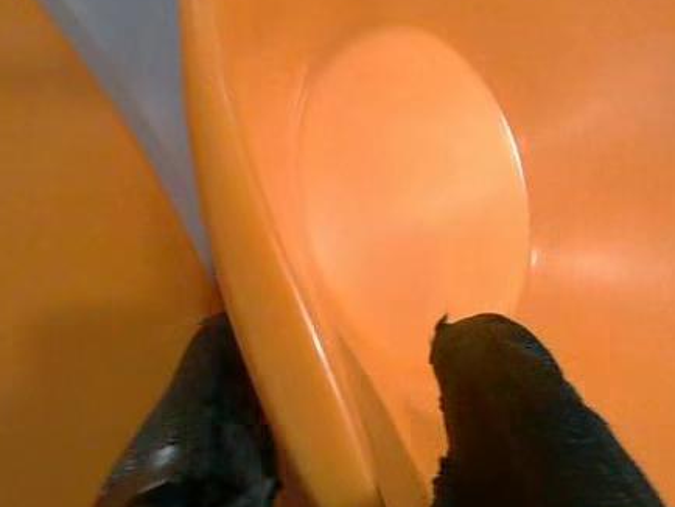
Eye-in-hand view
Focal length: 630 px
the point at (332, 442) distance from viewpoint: 6 cm
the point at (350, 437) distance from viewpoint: 6 cm
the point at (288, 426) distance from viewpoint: 6 cm
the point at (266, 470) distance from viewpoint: 7 cm
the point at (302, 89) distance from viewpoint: 13 cm
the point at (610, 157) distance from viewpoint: 18 cm
